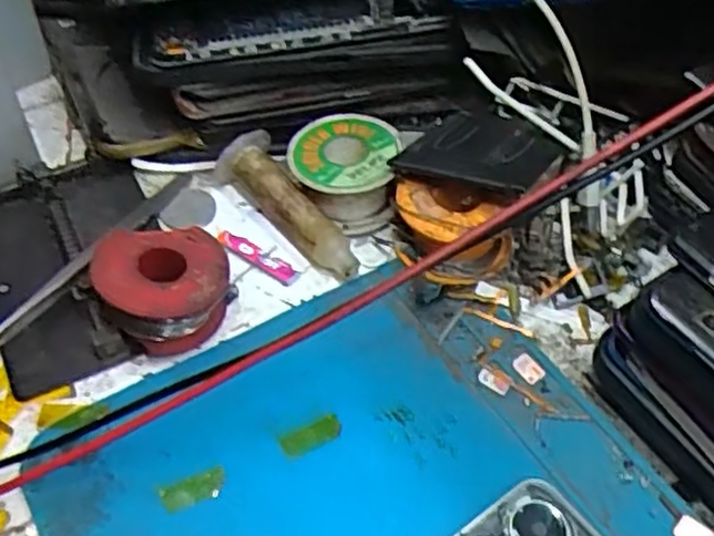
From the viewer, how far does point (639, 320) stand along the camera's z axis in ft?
0.857

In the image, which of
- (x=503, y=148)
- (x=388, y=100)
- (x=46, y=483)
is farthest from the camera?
(x=388, y=100)

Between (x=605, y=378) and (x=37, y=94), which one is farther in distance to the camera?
(x=37, y=94)

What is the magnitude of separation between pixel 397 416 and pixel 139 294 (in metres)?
0.111

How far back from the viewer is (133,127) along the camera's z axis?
0.382m

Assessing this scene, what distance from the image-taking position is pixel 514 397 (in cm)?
30.6

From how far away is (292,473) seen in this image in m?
0.282

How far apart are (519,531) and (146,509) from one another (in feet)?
0.429

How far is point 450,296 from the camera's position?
33.3 cm

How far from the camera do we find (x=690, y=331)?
0.243 meters

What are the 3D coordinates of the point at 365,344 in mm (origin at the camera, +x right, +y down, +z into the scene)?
(4, 33, 321)

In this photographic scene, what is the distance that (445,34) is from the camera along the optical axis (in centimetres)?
37.4

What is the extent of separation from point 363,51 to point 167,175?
0.116m

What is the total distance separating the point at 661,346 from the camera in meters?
0.257

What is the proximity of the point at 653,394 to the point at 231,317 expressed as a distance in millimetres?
173

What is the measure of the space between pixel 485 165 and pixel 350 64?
93 millimetres

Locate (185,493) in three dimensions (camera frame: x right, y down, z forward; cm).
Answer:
(-6.2, 8.1, 27.3)

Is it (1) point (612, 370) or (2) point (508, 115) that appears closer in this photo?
(1) point (612, 370)

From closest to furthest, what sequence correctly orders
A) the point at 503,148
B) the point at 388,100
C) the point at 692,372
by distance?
the point at 692,372, the point at 503,148, the point at 388,100

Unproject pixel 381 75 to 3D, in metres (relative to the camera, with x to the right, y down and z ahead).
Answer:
(0.013, -0.098, 0.387)

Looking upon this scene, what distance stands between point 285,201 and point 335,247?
33 mm

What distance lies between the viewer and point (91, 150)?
373mm

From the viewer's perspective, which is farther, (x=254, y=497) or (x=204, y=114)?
(x=204, y=114)
